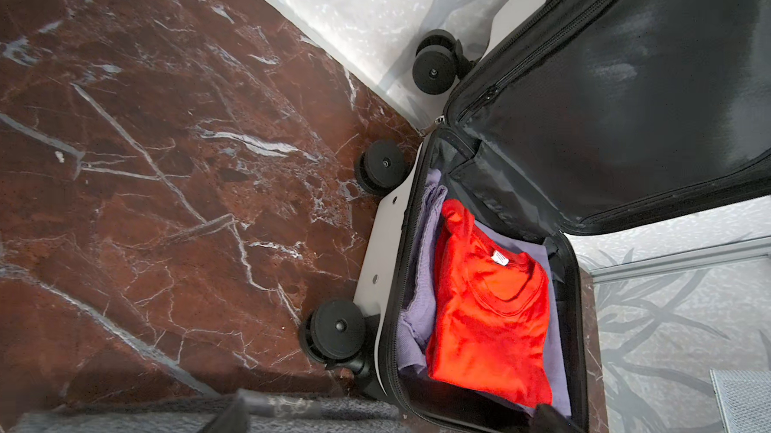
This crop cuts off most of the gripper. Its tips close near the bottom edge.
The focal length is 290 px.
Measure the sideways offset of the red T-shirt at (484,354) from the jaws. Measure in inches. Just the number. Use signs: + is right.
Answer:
4.5
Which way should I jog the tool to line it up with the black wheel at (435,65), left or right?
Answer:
right
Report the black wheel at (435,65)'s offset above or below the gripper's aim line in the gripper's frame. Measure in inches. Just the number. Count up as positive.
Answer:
4.8
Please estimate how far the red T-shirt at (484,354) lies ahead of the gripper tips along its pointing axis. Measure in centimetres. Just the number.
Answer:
19.7
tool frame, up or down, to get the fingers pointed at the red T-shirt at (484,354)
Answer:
down
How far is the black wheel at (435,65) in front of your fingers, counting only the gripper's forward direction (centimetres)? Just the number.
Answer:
37.3
